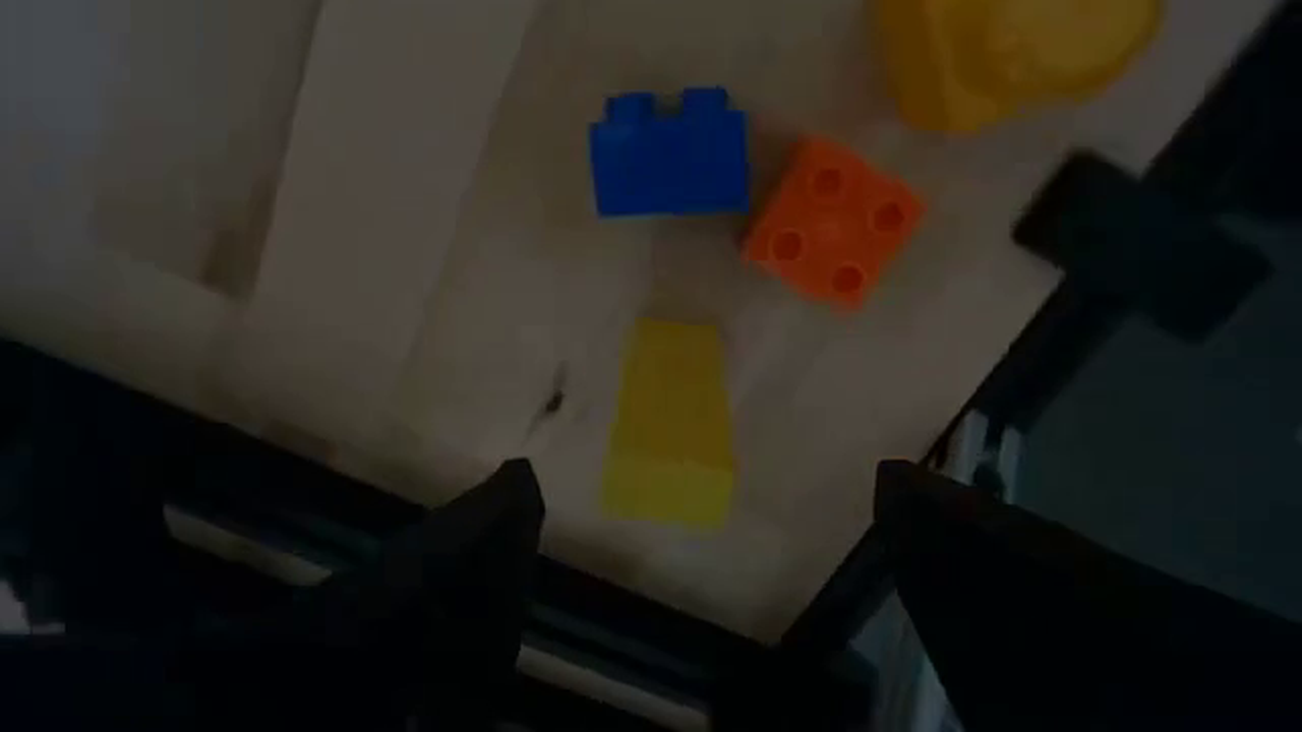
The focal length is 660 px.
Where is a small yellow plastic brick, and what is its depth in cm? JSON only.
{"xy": [672, 421], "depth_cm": 13.3}
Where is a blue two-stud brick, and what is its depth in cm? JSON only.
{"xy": [668, 153], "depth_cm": 13.2}
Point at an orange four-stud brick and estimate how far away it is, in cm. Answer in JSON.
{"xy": [831, 218], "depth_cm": 14.6}
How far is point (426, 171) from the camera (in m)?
0.168
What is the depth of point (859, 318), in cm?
17.9
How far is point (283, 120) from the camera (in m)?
0.164
